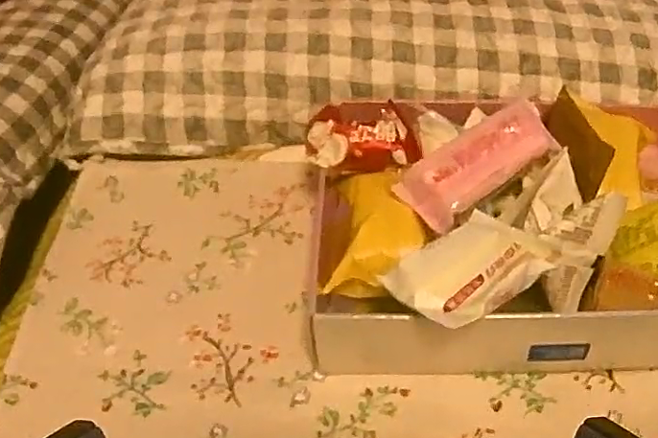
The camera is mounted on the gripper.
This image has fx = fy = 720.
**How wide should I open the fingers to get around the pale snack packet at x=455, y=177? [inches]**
1.5

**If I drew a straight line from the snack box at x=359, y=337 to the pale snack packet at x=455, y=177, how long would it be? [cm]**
10.5

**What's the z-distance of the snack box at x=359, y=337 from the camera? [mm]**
354

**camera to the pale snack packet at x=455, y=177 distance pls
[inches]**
15.3

